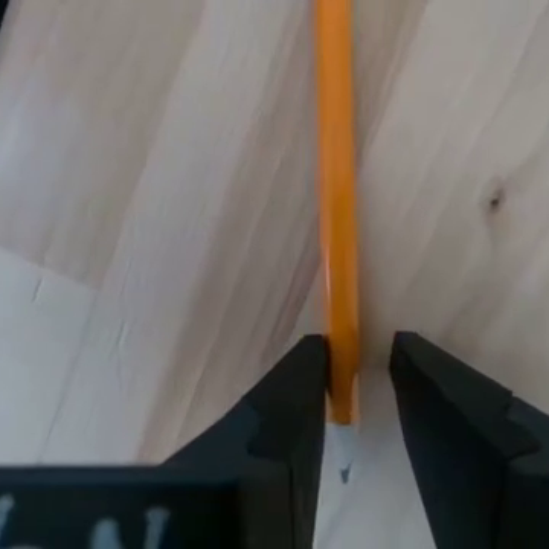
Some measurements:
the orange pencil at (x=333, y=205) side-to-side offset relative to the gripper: 0.7 centimetres left
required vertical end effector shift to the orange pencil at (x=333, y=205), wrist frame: 3.4 centimetres up
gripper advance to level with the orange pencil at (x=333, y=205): 0.6 centimetres
